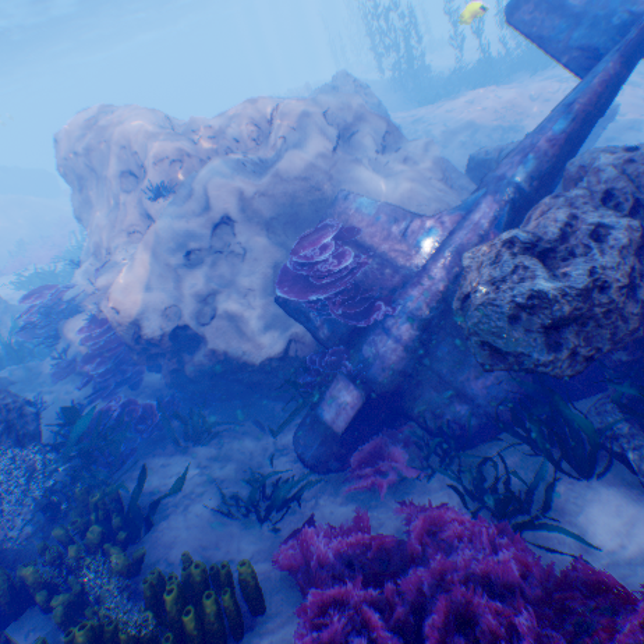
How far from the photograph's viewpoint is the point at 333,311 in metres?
7.65

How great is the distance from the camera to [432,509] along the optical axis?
17.4 feet

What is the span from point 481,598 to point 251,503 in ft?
12.4

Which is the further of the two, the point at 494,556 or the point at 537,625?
the point at 494,556

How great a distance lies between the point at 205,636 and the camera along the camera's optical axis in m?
4.57

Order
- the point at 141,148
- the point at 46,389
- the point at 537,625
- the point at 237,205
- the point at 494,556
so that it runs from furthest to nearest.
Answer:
the point at 141,148 → the point at 46,389 → the point at 237,205 → the point at 494,556 → the point at 537,625

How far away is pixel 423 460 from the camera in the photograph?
7134mm

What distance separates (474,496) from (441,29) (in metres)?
64.9

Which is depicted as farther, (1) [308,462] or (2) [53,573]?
(1) [308,462]

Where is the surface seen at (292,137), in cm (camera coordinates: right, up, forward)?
(-64, 399, 924)

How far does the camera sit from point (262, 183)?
29.8 feet

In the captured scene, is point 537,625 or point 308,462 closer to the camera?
point 537,625

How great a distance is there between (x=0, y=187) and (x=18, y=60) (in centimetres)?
1347

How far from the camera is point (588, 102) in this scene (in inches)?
259

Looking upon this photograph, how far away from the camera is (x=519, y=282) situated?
4.68m

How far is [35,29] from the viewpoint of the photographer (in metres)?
32.1

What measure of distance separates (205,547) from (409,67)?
23.7m

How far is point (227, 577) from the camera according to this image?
496 cm

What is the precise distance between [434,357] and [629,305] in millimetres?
3001

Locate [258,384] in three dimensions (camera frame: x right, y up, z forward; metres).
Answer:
(-1.35, -1.28, 9.77)

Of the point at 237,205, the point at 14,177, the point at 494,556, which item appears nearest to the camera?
the point at 494,556

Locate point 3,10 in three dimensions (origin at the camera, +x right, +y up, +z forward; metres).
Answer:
(-18.97, 18.62, 25.21)

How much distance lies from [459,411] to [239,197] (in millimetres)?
5892
